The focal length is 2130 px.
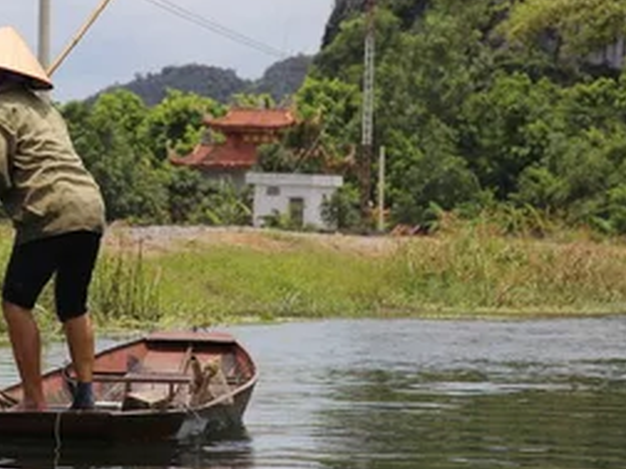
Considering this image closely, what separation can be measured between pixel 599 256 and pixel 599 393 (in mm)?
19779

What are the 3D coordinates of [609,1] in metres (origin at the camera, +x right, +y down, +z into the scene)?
(6.77, -5.34, 49.24)

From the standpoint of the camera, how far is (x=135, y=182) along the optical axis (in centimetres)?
6426

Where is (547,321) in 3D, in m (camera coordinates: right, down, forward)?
(3.10, 1.15, 28.61)

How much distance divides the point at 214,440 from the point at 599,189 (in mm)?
65593

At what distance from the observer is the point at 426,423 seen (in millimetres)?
12716

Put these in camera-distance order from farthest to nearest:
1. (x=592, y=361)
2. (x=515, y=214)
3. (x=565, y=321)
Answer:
(x=515, y=214) > (x=565, y=321) > (x=592, y=361)

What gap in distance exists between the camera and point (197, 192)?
71225 millimetres

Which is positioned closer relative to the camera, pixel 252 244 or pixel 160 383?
pixel 160 383

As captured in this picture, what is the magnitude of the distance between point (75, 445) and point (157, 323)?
13078mm

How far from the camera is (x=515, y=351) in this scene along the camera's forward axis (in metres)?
21.3

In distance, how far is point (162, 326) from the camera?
22896 millimetres

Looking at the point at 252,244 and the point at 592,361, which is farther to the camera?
the point at 252,244

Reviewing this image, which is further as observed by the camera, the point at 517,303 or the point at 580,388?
the point at 517,303

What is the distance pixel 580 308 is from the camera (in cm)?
3231

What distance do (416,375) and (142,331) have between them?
4.99 metres

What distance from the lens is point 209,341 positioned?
1308 cm

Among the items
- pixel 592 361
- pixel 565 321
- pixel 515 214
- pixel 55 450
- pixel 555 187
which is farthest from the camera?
pixel 555 187

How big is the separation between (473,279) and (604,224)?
36650mm

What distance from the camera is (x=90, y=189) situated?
1023cm

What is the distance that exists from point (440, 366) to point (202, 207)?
50.1 m

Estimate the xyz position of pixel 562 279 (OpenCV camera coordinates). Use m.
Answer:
(3.92, 0.70, 34.09)

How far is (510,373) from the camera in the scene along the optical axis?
58.5 ft
